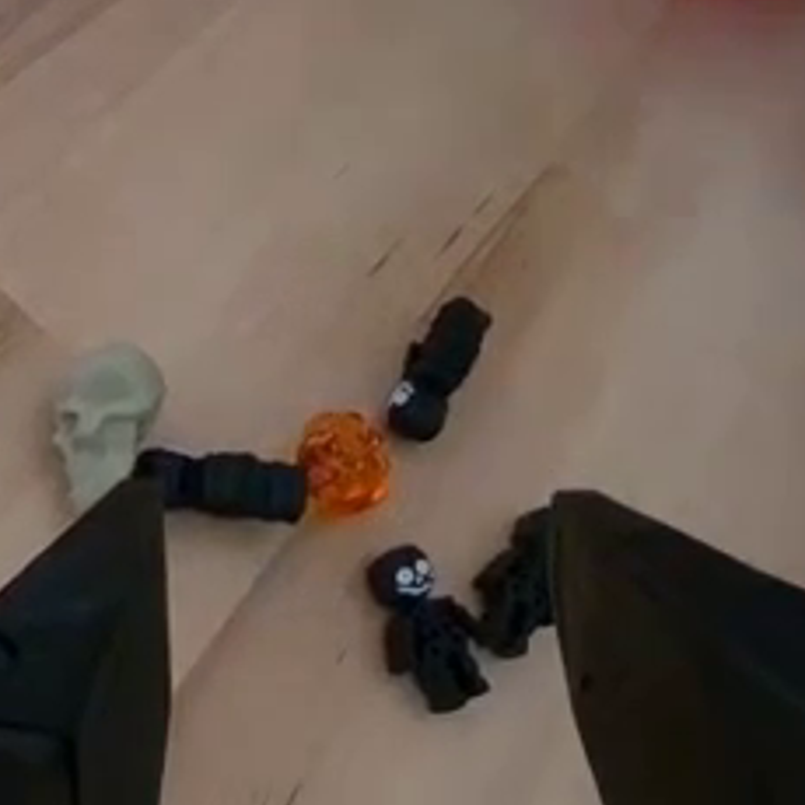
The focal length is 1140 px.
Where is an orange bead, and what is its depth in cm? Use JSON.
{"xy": [341, 449], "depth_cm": 24.4}
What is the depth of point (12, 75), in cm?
26.2
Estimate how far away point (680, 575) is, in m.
0.087
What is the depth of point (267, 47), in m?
0.294
